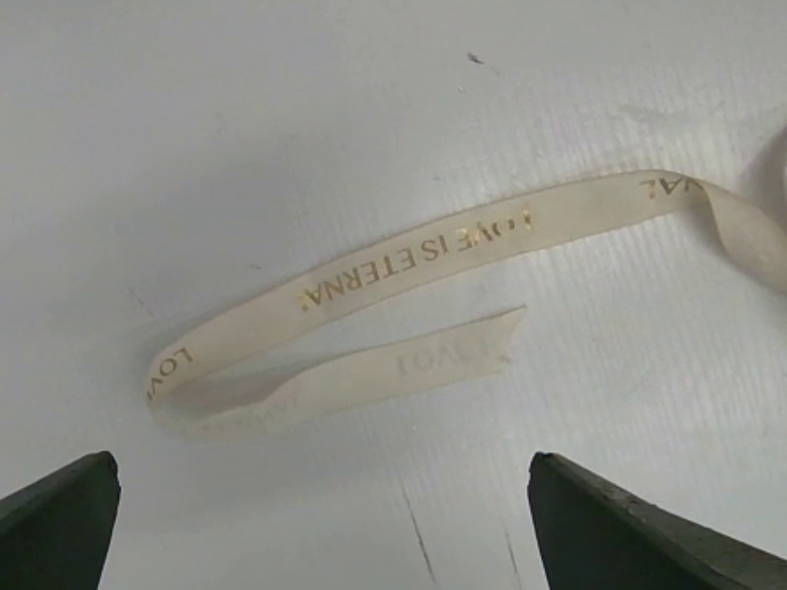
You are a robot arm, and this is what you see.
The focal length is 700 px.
> How far do I need to slide sideways to line up with the cream ribbon?
6.0 cm right, more or less.
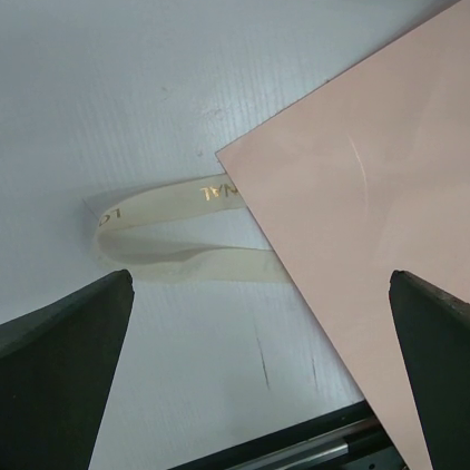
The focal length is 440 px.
> How far do I need to slide sideways to line up with the paper near column 456, row 162?
15.3 cm right, more or less.
